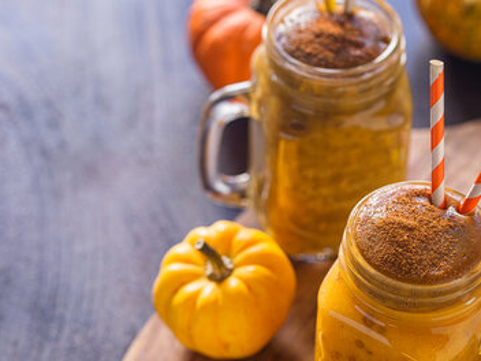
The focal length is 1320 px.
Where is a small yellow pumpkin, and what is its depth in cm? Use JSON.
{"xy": [224, 290], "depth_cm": 67.8}
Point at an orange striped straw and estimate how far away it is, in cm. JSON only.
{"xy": [437, 133], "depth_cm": 57.3}
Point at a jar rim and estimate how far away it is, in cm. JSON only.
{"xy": [416, 289], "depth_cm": 56.5}
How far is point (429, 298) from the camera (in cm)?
56.9
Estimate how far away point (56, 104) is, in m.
0.871
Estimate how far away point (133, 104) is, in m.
0.872
